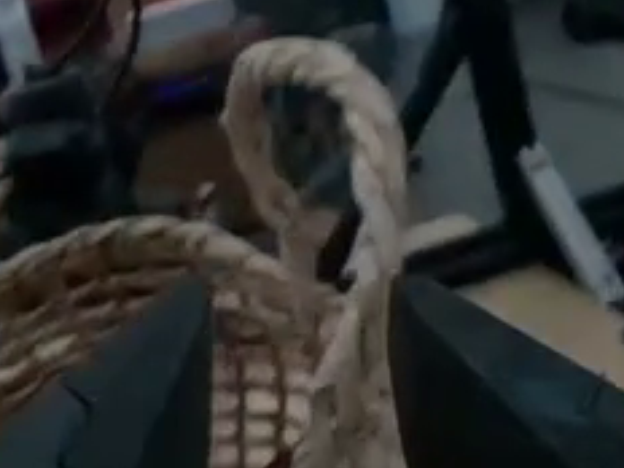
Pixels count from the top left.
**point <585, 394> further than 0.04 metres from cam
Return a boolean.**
true

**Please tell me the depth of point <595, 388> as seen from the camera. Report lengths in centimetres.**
approximately 7.8 centimetres

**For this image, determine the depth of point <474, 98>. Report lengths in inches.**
approximately 31.4 inches

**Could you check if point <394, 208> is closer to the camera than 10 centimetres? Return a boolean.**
false

